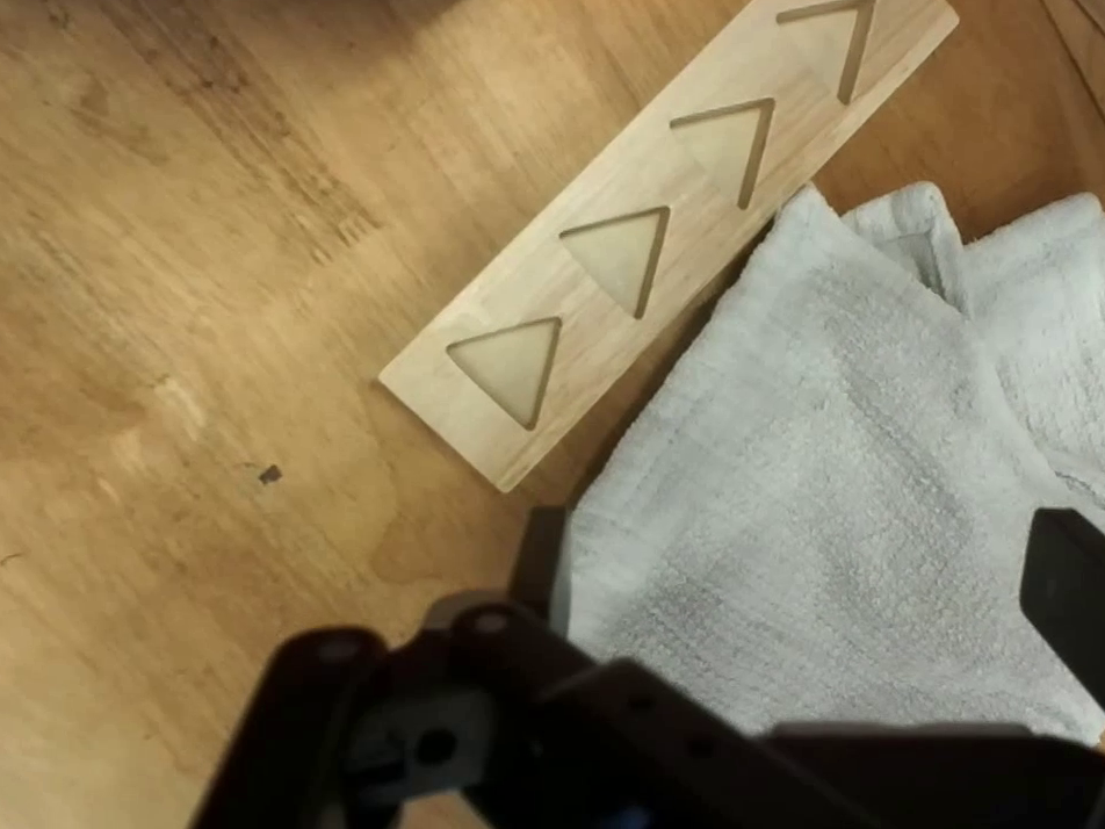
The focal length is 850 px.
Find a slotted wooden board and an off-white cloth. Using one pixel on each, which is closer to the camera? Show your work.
Slotted wooden board: at (748, 122), depth: about 26.9 cm
Off-white cloth: at (908, 395), depth: about 29.7 cm
Comparison: 26.9 < 29.7
Answer: slotted wooden board
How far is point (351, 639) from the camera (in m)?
0.11
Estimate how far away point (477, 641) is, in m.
0.11
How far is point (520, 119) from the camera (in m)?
0.26
